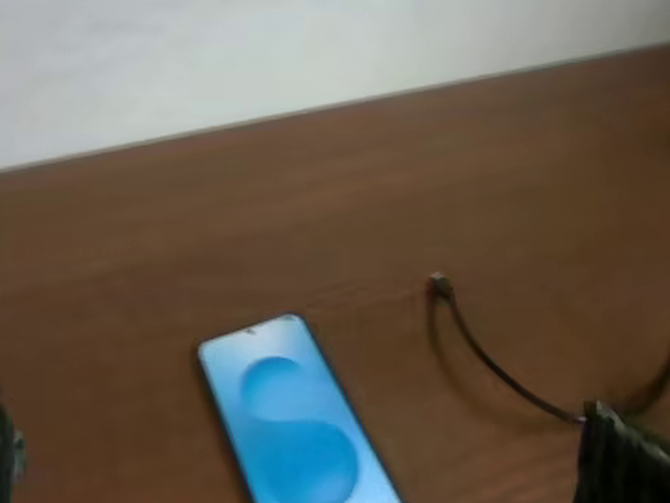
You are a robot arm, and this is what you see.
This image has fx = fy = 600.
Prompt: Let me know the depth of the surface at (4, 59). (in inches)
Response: 18 inches from the camera.

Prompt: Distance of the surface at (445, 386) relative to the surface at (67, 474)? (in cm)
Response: 24 centimeters or so.

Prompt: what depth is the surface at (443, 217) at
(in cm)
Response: I'd say 52 centimeters.

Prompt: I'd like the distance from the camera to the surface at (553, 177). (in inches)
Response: 22 inches from the camera.

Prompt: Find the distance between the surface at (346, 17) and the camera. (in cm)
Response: The camera is 56 centimeters from the surface at (346, 17).

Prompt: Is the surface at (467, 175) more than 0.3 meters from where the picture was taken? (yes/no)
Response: Yes.

